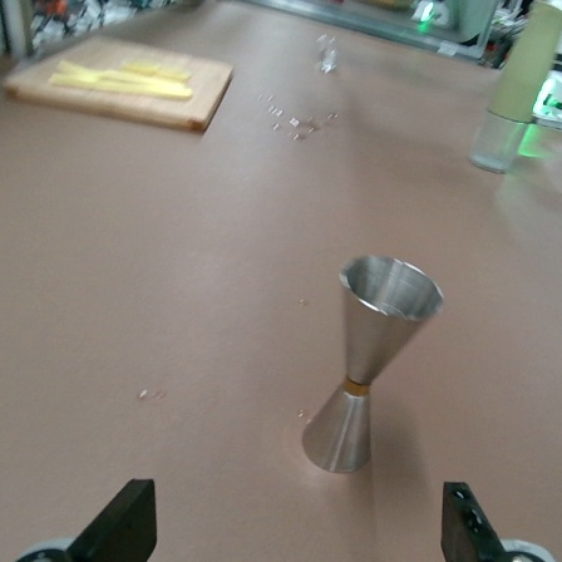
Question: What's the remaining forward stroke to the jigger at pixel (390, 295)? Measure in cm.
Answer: 7.3 cm

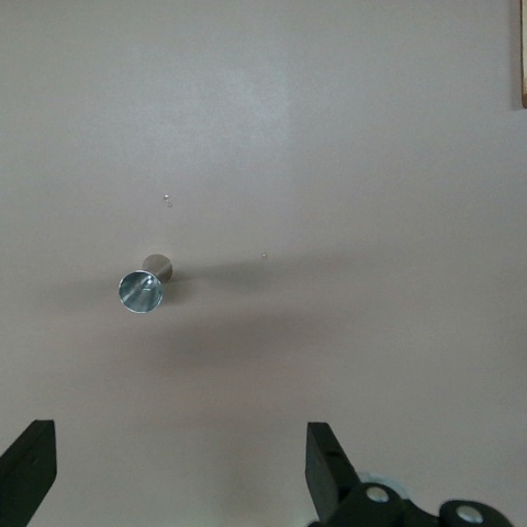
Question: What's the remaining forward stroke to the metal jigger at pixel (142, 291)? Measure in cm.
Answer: 29.9 cm

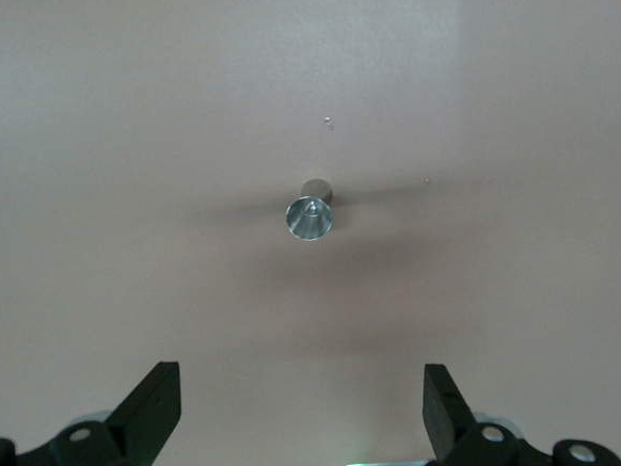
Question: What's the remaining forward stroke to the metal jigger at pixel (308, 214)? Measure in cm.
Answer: 27.4 cm

